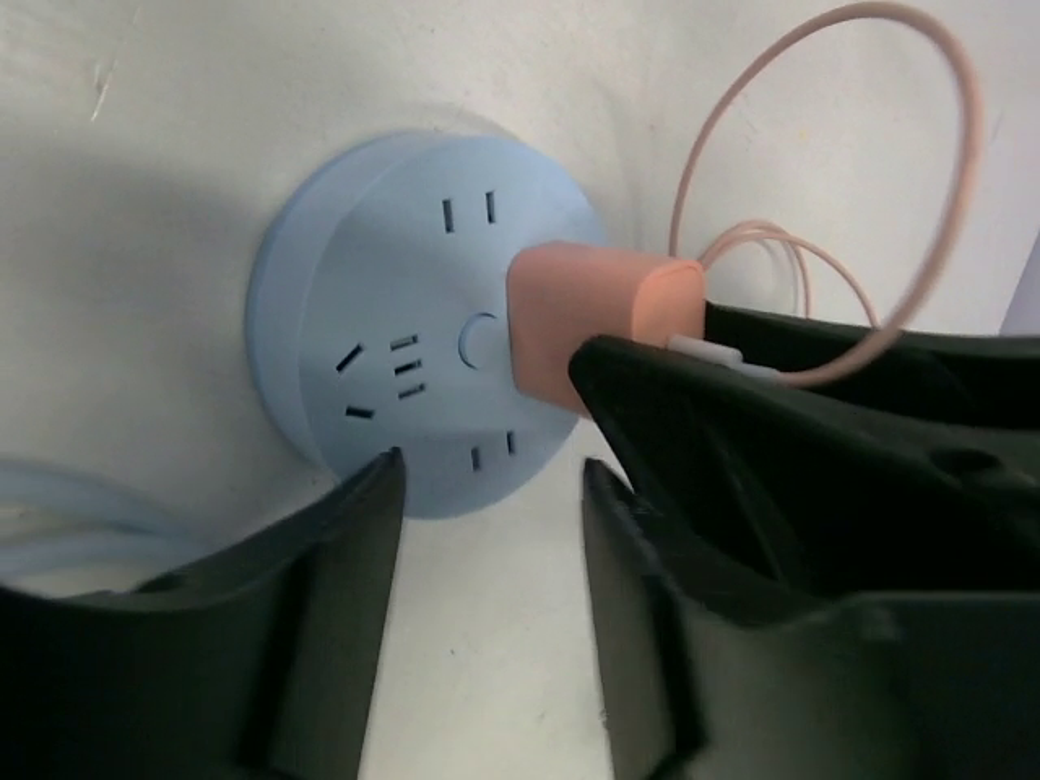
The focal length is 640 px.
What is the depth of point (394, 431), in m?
0.158
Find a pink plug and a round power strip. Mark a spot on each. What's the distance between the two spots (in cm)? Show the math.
Pink plug: pixel (572, 293), depth ≈ 15.3 cm
Round power strip: pixel (377, 325), depth ≈ 14.8 cm
Offset in the image plane ≈ 4.6 cm
Depth offset = 15.3 - 14.8 = 0.5 cm
Distance = sqrt(offset in the image plane^2 + depth offset^2) = sqrt(4.6^2 + 0.5^2) = 4.6 cm
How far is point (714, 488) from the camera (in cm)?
12.7
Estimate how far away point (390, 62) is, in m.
0.159
